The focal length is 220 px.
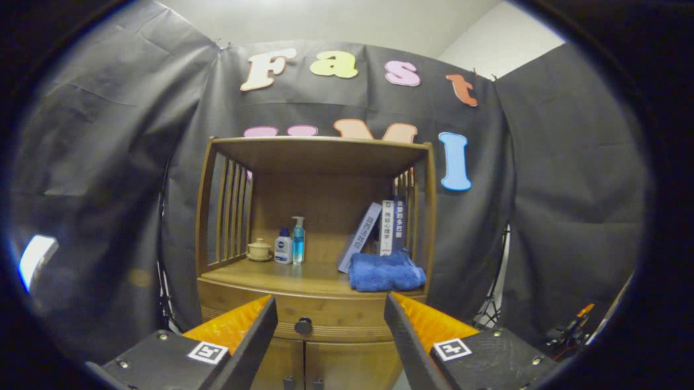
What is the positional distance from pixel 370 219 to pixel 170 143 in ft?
3.050

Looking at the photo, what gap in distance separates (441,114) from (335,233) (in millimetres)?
839

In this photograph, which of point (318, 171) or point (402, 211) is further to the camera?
point (318, 171)

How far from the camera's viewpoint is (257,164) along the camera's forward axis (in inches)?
27.71

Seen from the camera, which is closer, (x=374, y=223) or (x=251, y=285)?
(x=251, y=285)

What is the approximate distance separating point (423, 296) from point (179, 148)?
109.7 centimetres

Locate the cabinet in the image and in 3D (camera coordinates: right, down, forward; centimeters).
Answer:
(308,365), at (-9.0, 49.1, 37.4)

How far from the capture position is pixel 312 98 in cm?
89.5

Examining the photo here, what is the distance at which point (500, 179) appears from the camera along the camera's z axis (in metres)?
0.914

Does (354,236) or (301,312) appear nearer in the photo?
(301,312)

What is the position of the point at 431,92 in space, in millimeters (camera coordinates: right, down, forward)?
(458, -642, 981)

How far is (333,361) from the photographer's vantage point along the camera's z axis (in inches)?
14.94

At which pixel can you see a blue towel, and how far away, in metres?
(386, 273), 0.444 metres

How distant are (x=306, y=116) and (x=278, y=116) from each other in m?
0.128

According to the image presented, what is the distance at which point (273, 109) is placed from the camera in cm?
87.4

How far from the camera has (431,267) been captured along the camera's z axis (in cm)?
43.7

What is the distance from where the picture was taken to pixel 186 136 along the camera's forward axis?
0.754m

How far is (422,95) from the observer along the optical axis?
0.968m

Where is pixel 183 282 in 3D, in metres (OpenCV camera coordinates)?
(-0.694, 0.407, 0.652)
